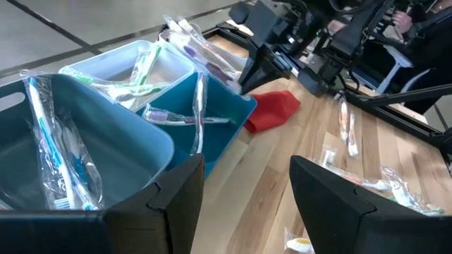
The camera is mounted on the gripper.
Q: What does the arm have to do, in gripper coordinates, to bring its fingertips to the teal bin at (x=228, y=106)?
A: 0.009 m to the left, 0.052 m down and 0.324 m forward
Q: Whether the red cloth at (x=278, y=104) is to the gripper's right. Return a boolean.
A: True
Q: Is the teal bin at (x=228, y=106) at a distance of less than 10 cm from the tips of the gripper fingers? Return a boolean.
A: False
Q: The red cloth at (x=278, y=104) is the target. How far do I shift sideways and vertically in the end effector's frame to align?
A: 0.098 m to the right and 0.063 m down
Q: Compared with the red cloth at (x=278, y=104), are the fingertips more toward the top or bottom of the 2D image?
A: Bottom
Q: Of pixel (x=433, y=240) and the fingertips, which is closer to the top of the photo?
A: The fingertips
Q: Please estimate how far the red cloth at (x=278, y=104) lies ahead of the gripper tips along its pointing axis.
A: 0.383 m
